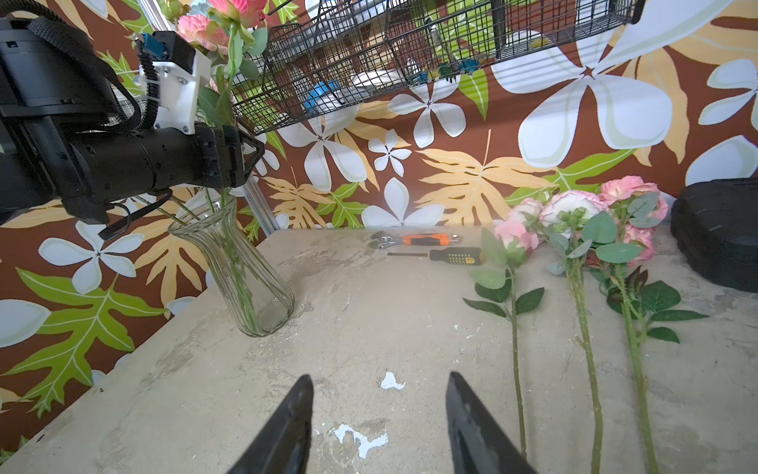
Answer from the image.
Is the stem seen at (635, 341) hovering to the left of the claw? Answer yes or no. -> No
If the vase seen at (259, 297) is moved to line up with the still gripper, must that move be to the right? Answer yes or no. -> Yes
Moving forward 80 centimeters, would the gripper's fingertips go farther than the screwdriver seen at (459, 255)? Answer yes or no. -> Yes
Which way must the pink flower seen at (198, 30) move to reach the stem seen at (635, 341), left or right? -> Right
Lateral avoidance of the screwdriver seen at (459, 255): which direction should the gripper move? -> Left
relative to the pink flower seen at (198, 30), is the vase seen at (259, 297) down or up in the photo -> Down
To be placed on the pink flower seen at (198, 30), does the stem seen at (635, 341) have to go down or up in the frame? -> Up
